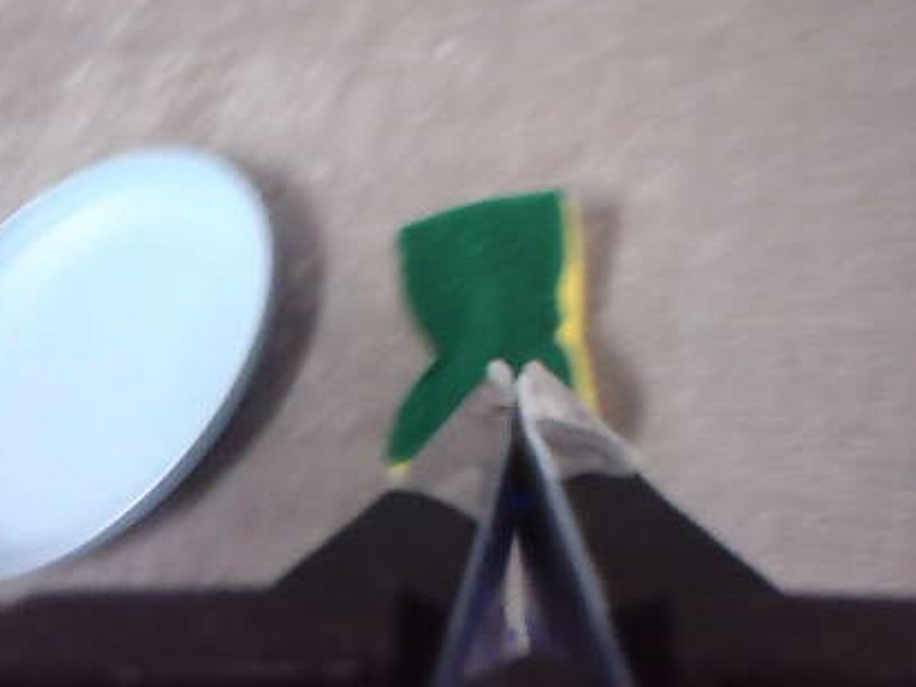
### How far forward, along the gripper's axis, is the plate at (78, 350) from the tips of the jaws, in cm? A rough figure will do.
Approx. 28 centimeters.

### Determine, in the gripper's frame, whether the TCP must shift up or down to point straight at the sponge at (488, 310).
The gripper should go down.

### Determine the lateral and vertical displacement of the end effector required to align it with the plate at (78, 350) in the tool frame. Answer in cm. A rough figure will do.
It's 19 centimeters left and 15 centimeters down.

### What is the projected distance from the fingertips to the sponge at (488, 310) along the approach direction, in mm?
190 millimeters.

